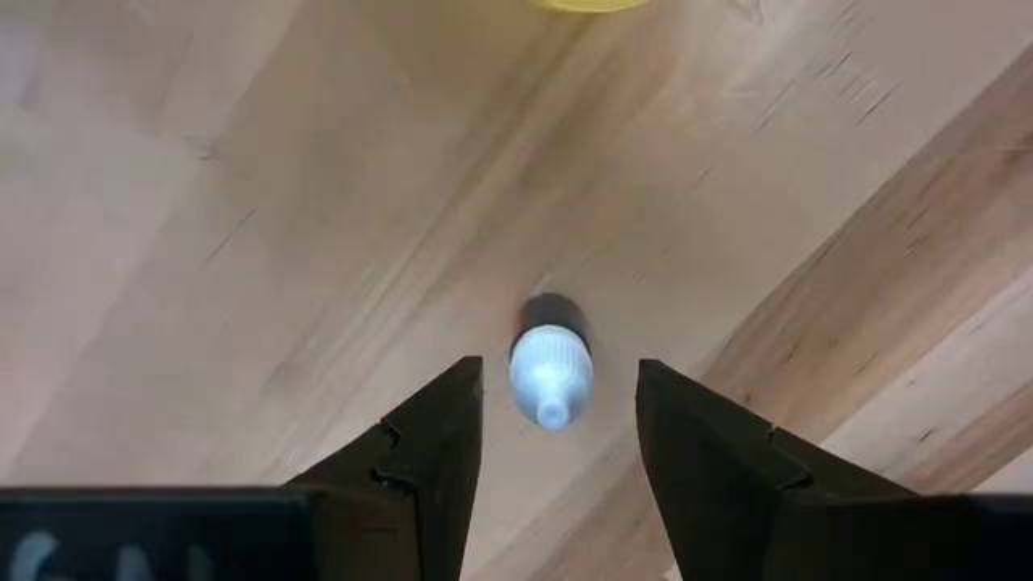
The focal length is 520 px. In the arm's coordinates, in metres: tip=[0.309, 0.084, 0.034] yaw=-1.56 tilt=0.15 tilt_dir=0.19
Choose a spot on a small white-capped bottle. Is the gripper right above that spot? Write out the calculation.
Small white-capped bottle: pixel (551, 372)
Going straight down, the gripper lands at: (569, 385)
Gap right in the image ~ -0.004 m
Gap up in the image ~ 0.006 m
Image right, in the arm's axes = (cos(yaw), sin(yaw)) = (cos(-1.56), sin(-1.56)) = (0.011, -1.000)
Image up, in the arm's axes = (-sin(yaw), cos(yaw)) = (1.000, 0.011)
Move = gap right * image right + gap up * image up = -0.004 * (0.011, -1.000) + 0.006 * (1.000, 0.011) = (0.006, 0.004) m
New position = tip + move = (0.309, 0.084) + (0.006, 0.004) = (0.315, 0.088) m
Distance to move = sqrt(0.006**2 + 0.004**2) = 0.007 m
Lined up (within 0.02 m)? 0.007 < 0.02, so yes
